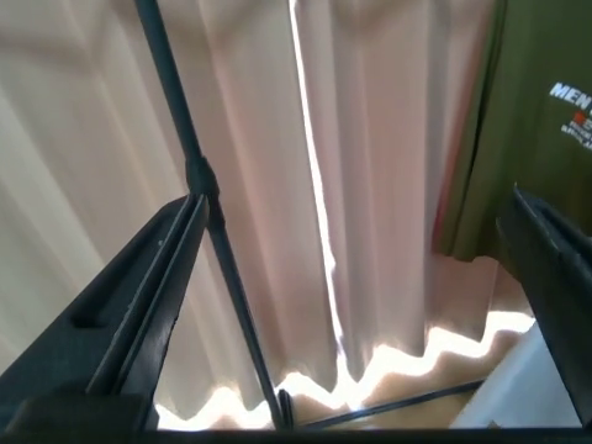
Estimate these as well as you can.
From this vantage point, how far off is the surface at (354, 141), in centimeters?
67.6 cm.
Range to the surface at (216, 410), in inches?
44.2 in.
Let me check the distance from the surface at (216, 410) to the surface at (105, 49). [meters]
0.953 m.
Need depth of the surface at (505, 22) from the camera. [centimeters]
56.6 cm.
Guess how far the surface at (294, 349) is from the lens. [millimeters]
1038 mm.
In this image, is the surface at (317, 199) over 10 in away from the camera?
Yes.
